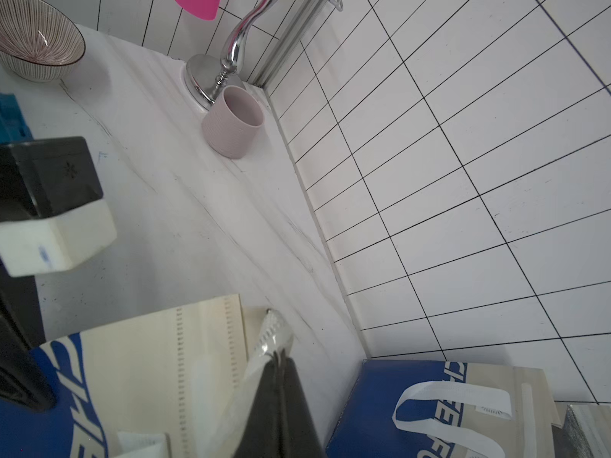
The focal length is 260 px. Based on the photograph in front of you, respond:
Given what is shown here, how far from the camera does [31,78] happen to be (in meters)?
0.297

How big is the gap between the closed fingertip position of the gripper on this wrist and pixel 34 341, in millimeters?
143

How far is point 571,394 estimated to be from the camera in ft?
1.304

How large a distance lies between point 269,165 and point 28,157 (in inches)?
20.61

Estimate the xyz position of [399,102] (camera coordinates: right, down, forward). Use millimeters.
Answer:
(175, -223, 509)

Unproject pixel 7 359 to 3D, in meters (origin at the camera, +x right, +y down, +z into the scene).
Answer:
(-0.154, 0.063, 0.116)

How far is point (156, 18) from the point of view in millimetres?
490

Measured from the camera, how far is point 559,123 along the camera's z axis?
0.383 meters

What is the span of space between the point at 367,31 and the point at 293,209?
0.371 metres

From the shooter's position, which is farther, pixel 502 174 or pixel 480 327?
pixel 480 327

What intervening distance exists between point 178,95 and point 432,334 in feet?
2.119

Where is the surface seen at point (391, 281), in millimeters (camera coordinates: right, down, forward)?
(172, 102, 546)

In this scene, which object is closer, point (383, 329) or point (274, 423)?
point (274, 423)

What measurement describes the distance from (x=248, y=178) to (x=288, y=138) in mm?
229

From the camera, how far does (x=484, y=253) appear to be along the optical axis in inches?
17.52

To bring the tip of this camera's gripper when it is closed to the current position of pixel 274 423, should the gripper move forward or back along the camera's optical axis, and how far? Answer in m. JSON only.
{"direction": "back", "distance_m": 0.030}

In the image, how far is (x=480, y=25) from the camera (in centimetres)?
42.8

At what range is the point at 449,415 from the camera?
0.349 m

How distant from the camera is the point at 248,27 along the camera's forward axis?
0.470 metres

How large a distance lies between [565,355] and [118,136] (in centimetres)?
71.1

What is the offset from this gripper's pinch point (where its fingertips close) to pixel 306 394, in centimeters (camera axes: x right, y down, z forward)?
(0.9, 20.4, 32.8)

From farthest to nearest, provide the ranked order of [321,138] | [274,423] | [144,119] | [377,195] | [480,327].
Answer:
[321,138] → [377,195] → [480,327] → [144,119] → [274,423]

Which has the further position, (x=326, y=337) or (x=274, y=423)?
(x=326, y=337)

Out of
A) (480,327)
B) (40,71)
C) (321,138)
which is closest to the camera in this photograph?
(40,71)

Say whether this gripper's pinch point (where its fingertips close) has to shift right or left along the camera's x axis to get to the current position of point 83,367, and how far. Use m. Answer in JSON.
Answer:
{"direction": "left", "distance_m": 0.105}

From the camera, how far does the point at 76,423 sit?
0.415ft

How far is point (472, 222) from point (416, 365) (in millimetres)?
238
